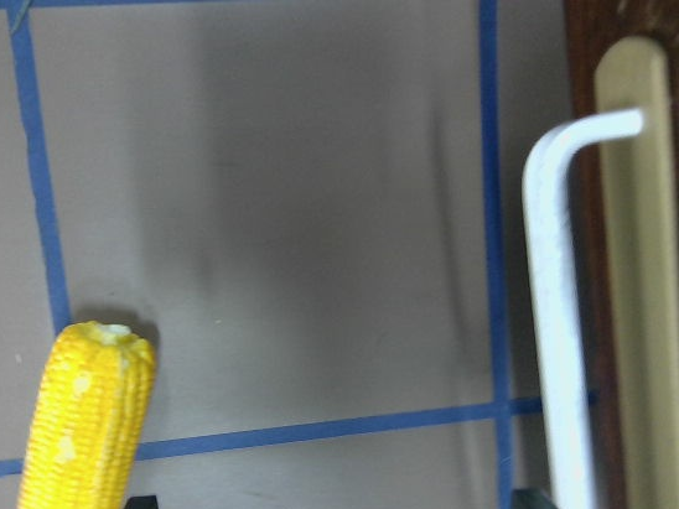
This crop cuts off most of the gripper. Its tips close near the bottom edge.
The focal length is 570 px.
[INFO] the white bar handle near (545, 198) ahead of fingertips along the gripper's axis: 2.1 cm.
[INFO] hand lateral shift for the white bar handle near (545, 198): Right by 6.5 cm.
